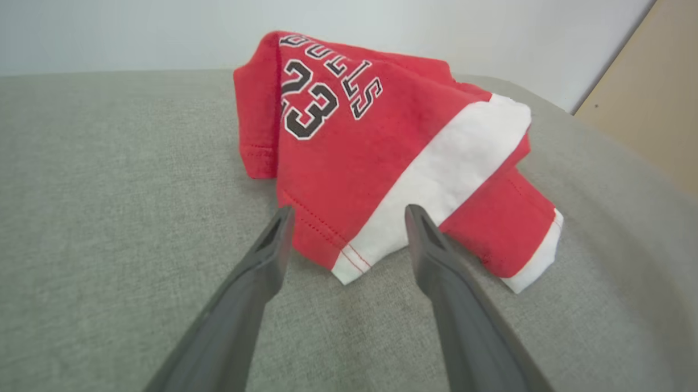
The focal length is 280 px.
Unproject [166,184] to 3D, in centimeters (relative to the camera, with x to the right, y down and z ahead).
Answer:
(-10.6, -0.6, 15.7)

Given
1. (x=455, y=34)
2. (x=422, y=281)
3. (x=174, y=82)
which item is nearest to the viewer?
(x=422, y=281)

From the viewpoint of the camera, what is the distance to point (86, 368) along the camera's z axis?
9.5 centimetres

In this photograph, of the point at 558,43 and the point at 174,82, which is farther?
the point at 558,43

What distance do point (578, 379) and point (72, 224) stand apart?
0.272 metres

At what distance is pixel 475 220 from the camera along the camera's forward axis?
0.525ft

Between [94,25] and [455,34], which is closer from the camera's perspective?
[94,25]

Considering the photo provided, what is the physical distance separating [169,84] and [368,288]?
25.4 centimetres

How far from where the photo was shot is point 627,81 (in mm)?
869

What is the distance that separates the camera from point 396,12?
1.783ft

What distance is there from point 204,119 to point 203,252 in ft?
0.409

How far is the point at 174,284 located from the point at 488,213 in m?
0.165

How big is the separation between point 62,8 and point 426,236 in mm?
518

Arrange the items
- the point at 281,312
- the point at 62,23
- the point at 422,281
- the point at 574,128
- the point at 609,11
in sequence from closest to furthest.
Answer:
the point at 422,281
the point at 281,312
the point at 62,23
the point at 574,128
the point at 609,11

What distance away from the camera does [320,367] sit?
0.117m

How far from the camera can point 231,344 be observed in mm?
61

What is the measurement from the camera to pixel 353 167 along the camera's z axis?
0.474ft

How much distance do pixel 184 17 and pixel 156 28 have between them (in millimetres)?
43

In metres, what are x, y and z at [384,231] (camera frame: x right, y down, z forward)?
(0.018, 0.018, 0.146)

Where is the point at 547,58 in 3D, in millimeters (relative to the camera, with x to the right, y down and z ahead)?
(648, -451, 875)

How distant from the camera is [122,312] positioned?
0.109 metres

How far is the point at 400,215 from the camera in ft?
0.487

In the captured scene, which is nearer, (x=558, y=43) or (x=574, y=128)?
(x=574, y=128)
